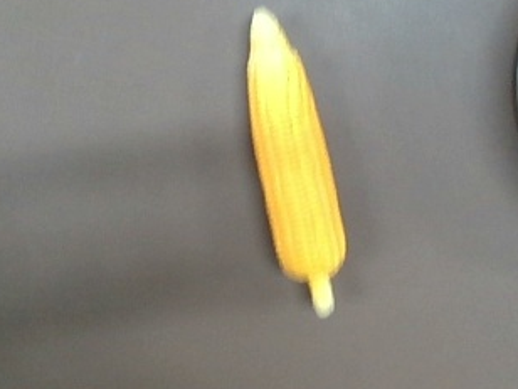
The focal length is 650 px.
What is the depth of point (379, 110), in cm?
45.5
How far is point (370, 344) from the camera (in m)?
0.488
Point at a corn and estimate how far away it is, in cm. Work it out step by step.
Pixel: (285, 123)
Endpoints: (263, 9), (324, 315)
Span in pixels = √((324 - 263)² + (315 - 9)²) = 312 px
Real span ≈ 21.6 cm
Depth = focal length × real span / span in pixels = 650 × 21.6 / 312 = 45.0 cm
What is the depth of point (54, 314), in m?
0.487
